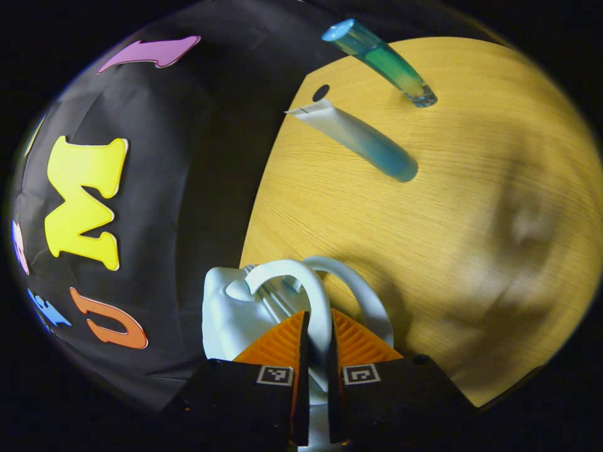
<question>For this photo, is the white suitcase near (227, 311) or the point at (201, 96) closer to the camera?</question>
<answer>Between the white suitcase near (227, 311) and the point at (201, 96), the one that comes first in depth is the white suitcase near (227, 311).</answer>
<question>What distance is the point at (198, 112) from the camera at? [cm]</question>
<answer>The camera is separated from the point at (198, 112) by 36.0 cm.</answer>
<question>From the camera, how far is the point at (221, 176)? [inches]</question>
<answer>Relative to the camera, the point at (221, 176) sits at a depth of 17.9 in.</answer>
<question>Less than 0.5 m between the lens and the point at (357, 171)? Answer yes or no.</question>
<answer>Yes.</answer>
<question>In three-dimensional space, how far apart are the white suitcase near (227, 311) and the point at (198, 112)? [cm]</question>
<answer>The direct distance between the white suitcase near (227, 311) and the point at (198, 112) works out to 48.8 cm.</answer>
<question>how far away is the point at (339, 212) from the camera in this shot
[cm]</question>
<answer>The point at (339, 212) is at a depth of 24.2 cm.</answer>
